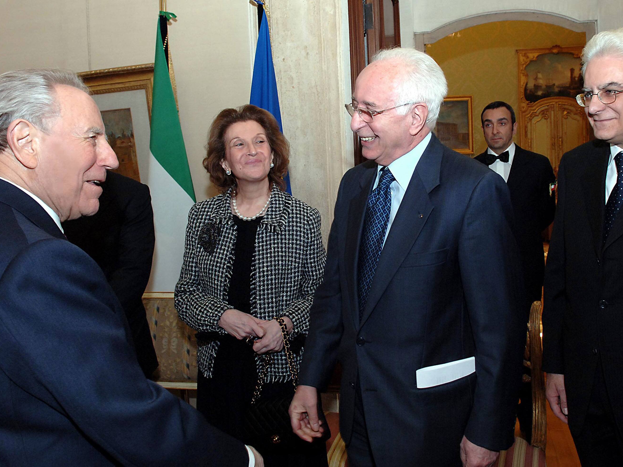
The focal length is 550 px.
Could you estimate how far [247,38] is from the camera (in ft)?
12.5

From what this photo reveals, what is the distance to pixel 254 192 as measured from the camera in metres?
2.76

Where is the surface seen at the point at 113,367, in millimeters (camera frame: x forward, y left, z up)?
(1146, 413, -279)

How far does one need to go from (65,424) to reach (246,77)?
307 centimetres

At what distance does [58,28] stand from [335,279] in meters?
3.49

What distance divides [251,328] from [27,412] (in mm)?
1360

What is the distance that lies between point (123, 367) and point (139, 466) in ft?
0.76

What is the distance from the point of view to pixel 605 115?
1.85m

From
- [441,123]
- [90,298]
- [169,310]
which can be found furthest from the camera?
[441,123]

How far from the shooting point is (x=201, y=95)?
3.94 m

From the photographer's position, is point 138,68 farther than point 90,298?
Yes

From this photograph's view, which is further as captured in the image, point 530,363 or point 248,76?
point 248,76

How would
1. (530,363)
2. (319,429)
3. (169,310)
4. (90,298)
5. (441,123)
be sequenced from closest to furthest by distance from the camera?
1. (90,298)
2. (319,429)
3. (530,363)
4. (169,310)
5. (441,123)

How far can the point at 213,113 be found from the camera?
392 centimetres

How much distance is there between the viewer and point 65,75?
1.39m

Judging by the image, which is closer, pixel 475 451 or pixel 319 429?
pixel 475 451

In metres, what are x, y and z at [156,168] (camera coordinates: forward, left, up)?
(3.56, 1.00, 0.42)

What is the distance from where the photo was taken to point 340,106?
3.63 meters

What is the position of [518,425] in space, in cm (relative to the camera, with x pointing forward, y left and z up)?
(328, -125, -116)

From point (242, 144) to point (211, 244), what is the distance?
0.53 m

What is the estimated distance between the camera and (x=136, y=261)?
2.77 m

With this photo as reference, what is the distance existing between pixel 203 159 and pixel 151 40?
1.60 metres

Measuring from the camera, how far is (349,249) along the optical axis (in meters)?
1.94
